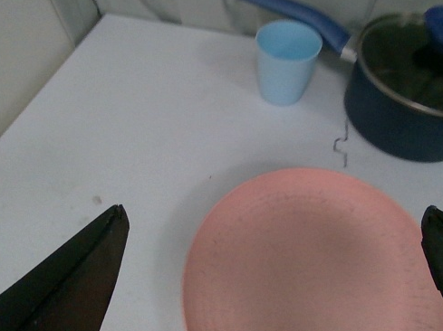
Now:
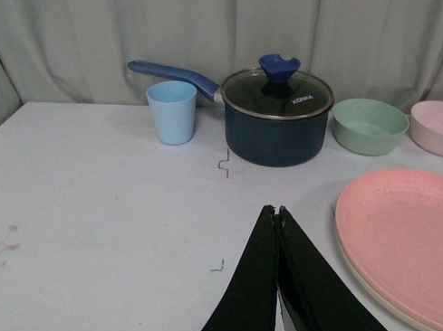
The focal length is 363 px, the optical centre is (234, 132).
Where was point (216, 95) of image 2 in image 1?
[346, 51]
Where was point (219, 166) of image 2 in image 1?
[335, 148]
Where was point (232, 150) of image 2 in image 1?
[353, 125]
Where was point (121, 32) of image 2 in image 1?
out of view
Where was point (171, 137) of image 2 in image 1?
[278, 97]
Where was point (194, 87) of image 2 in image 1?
[318, 37]
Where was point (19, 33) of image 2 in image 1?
out of view
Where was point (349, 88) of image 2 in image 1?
out of view
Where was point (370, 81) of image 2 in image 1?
out of view
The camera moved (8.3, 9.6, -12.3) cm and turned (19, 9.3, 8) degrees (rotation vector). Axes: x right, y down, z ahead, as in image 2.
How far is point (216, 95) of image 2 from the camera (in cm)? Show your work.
Same point in image 1: (346, 51)
Lens distortion: small
Corrected for the turn = (346, 51) rotated by (-19, -9.3, -8) degrees = (279, 163)
Parallax in y = 163 - 95 = 68 px
Pixels from centre = 163 - 132 = 31 px
Depth = (focal length * move down - pixels from centre * move ahead) / parallax = (363 * 9.6 - 31 * (-12.3)) / 68 = (3484.8 - (-381.3)) / 68 = 3866.1 / 68 = 56.9 cm
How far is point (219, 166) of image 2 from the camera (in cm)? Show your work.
Same point in image 1: (335, 148)
Lens distortion: small
Corrected for the turn = (335, 148) rotated by (-19, -9.3, -8) degrees = (288, 261)
Parallax in y = 261 - 166 = 95 px
Pixels from centre = 261 - 132 = 129 px
Depth = (focal length * move down - pixels from centre * move ahead) / parallax = (363 * 9.6 - 129 * (-12.3)) / 95 = (3484.8 - (-1586.7)) / 95 = 5071.5 / 95 = 53.4 cm
